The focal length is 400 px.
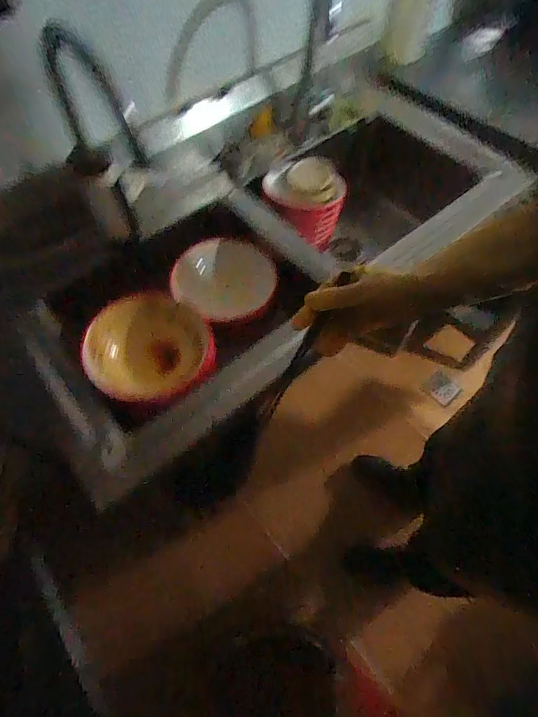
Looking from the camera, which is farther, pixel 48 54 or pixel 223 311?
pixel 223 311

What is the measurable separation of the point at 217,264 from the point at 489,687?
3.631 ft

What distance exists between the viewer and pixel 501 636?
3.174 ft

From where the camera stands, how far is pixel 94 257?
0.794 meters

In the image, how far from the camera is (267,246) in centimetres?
83.3

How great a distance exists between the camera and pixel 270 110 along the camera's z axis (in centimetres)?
83.4

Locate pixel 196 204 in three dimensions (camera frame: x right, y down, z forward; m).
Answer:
(-0.140, -0.298, 0.764)

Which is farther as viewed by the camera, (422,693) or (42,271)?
(422,693)

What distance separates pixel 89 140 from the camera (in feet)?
2.063

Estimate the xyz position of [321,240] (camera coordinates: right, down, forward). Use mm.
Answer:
(114, -258, 867)

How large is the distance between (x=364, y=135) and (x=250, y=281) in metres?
0.452

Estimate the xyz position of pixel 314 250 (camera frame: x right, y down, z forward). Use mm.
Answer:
(101, -242, 888)

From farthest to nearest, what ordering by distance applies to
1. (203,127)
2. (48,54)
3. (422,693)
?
(422,693) → (203,127) → (48,54)

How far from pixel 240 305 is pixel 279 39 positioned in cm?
49.9

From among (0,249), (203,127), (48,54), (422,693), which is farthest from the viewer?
(422,693)

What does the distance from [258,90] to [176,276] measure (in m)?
0.421

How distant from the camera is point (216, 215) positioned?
0.813 meters

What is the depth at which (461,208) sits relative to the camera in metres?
0.782

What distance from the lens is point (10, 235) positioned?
2.292 feet

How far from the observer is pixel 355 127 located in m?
0.923

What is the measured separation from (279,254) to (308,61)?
370 millimetres

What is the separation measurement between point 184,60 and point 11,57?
26.9 centimetres

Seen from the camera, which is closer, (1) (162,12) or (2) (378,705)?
(1) (162,12)
